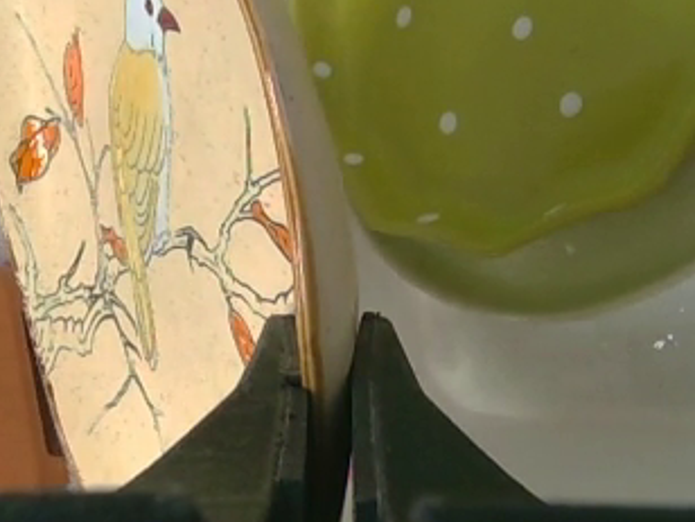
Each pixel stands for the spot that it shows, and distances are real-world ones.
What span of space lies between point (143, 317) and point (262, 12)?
0.381 ft

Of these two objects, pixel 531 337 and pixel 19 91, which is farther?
pixel 531 337

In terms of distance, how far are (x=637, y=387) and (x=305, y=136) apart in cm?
24.6

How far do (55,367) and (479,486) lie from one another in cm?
20.7

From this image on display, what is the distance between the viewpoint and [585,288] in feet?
0.79

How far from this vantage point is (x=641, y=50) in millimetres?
231

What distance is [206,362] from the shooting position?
0.19m

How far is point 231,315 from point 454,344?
21.5cm

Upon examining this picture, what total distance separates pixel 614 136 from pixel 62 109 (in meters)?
0.15

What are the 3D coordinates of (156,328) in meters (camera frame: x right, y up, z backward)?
(-0.045, -0.016, -0.209)

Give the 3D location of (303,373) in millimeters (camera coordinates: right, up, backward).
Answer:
(-6, -14, -115)

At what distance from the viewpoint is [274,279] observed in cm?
14.9

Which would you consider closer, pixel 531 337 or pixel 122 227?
pixel 122 227

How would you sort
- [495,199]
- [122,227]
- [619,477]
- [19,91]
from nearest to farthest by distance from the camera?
[122,227]
[19,91]
[495,199]
[619,477]

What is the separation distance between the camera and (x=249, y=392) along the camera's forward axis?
10.8 cm

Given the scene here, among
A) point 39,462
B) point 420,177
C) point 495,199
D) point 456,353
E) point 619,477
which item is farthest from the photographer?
point 39,462

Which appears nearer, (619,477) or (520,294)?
(520,294)

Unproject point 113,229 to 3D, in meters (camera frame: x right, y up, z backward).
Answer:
(-0.058, 0.008, -0.221)

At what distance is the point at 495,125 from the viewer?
0.27m

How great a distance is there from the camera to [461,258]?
0.894 ft

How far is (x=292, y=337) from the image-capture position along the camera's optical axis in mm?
130

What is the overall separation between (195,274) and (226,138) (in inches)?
1.47

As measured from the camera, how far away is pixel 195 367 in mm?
192
